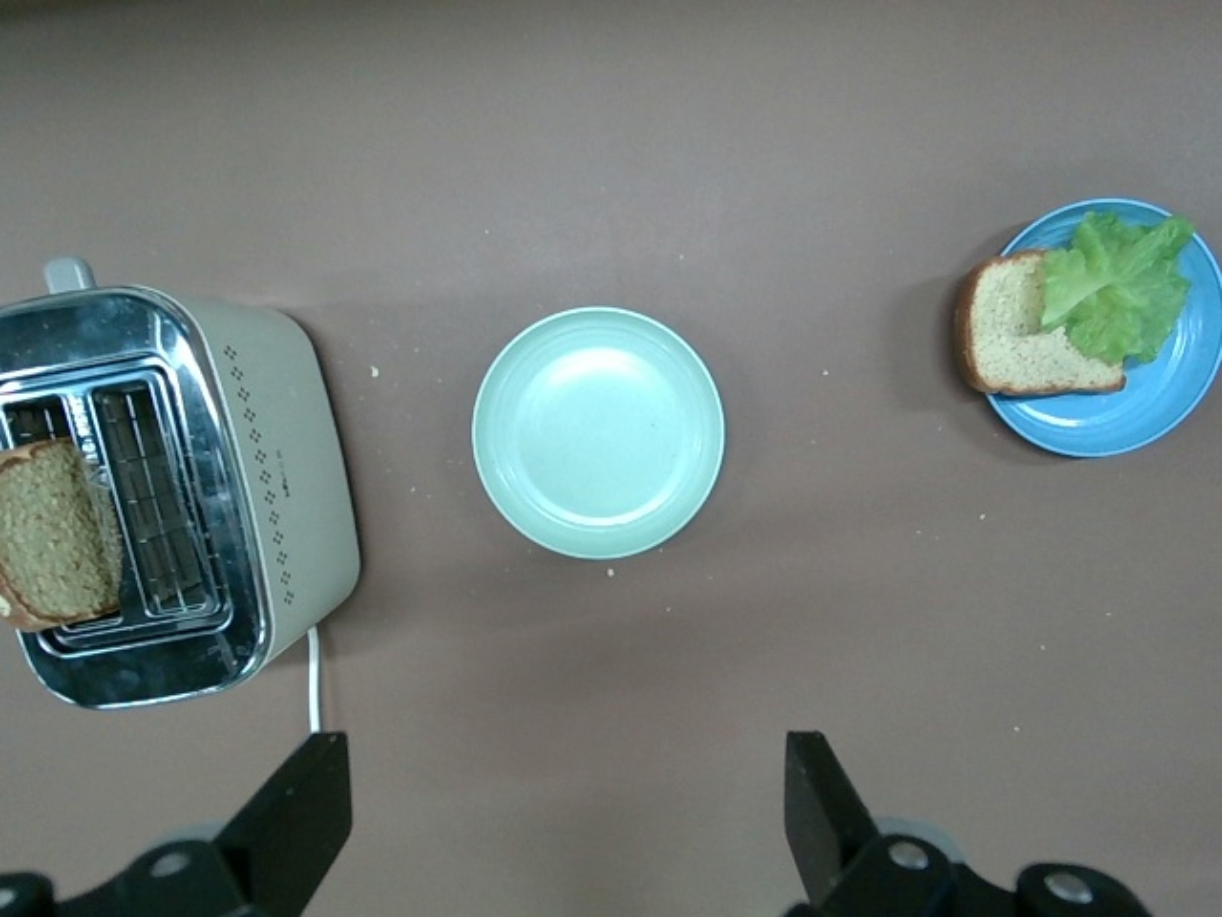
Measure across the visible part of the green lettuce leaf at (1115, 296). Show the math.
Actual size ≈ 10.8 cm
Edges: (1111, 362), (1120, 219)
Apparent size = √((1120 - 1111)² + (362 - 219)²) = 143 px
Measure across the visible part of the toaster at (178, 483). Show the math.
Actual size ≈ 23.9 cm
Edges: (160, 293), (198, 694)
Apparent size = √((198 - 160)² + (694 - 293)²) = 403 px
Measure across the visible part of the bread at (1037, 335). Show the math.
Actual size ≈ 10.8 cm
Edges: (1033, 250), (1041, 393)
Apparent size = √((1041 - 1033)² + (393 - 250)²) = 143 px
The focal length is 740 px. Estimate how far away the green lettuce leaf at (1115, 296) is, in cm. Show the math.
Distance from the camera = focal length · actual size / apparent size = 740 · 10.8 / 143 = 55.9 cm
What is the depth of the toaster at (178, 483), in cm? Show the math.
Distance from the camera = focal length · actual size / apparent size = 740 · 23.9 / 403 = 43.9 cm
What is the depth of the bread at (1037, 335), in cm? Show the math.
Distance from the camera = focal length · actual size / apparent size = 740 · 10.8 / 143 = 55.9 cm
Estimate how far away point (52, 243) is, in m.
0.588
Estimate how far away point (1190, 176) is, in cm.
58.1
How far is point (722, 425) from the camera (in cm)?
58.4
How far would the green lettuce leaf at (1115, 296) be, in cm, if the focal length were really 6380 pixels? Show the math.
Distance from the camera = focal length · actual size / apparent size = 6380 · 10.8 / 143 = 481.8 cm
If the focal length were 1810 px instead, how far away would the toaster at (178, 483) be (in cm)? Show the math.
Distance from the camera = focal length · actual size / apparent size = 1810 · 23.9 / 403 = 107.3 cm
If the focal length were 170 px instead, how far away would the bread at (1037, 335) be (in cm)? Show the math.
Distance from the camera = focal length · actual size / apparent size = 170 · 10.8 / 143 = 12.8 cm
